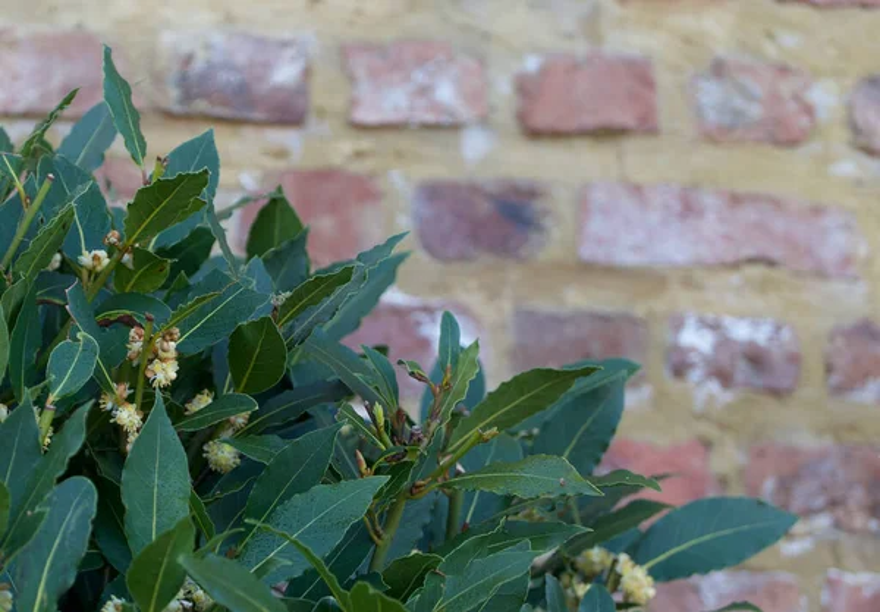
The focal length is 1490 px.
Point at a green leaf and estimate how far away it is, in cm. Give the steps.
Location: (710, 536)
Edges: (632, 556), (794, 515)
Apparent size = √((794 − 632)² + (556 − 515)²) = 167 px
True size ≈ 8.1 cm
Distance = focal length × true size / apparent size = 1490 × 8.1 / 167 = 72.3 cm
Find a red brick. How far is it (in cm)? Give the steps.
Location: (715, 229)
Edges: (583, 220), (861, 241)
Apparent size = √((861 − 583)² + (241 − 220)²) = 279 px
True size ≈ 21.2 cm
Distance = focal length × true size / apparent size = 1490 × 21.2 / 279 = 113.2 cm
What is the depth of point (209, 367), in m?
0.64
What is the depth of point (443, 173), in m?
1.13
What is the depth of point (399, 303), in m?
1.11
